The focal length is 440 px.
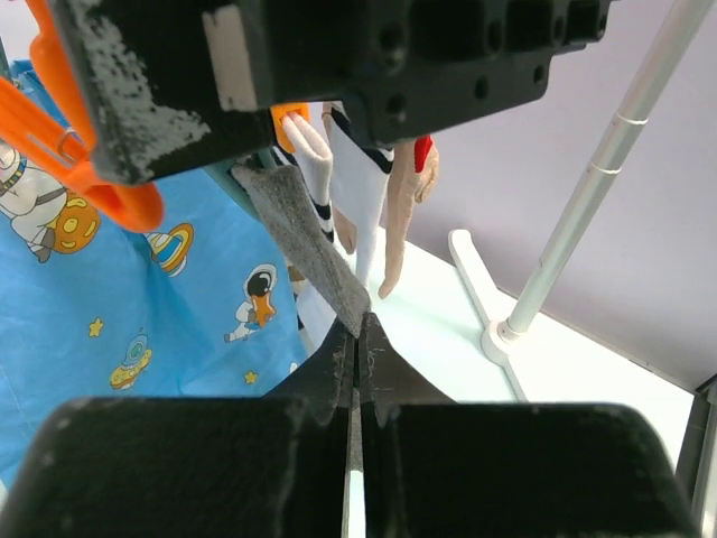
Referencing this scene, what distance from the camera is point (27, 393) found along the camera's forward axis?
9.94 inches

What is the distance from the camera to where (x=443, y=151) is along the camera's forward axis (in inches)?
22.79

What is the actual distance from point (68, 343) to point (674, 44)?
403 mm

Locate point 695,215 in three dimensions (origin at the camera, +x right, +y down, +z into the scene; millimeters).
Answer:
(333, -51, 429)

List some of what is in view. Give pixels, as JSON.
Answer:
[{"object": "grey sock", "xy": [297, 230]}]

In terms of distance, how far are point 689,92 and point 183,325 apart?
47.2cm

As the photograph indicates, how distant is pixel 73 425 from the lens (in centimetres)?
3.3

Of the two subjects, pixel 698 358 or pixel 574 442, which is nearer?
pixel 574 442

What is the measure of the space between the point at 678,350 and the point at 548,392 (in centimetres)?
20.4

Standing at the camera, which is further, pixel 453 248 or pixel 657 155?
pixel 453 248

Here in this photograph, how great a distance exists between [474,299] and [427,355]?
0.104 metres

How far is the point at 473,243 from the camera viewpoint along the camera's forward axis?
0.630 meters

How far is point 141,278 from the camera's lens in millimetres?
303

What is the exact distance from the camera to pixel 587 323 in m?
0.581

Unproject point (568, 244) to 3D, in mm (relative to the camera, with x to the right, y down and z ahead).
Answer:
(183, -20, 382)

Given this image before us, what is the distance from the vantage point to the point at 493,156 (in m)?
0.535

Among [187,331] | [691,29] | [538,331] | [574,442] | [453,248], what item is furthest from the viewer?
[453,248]

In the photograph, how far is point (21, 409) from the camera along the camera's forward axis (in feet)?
0.842
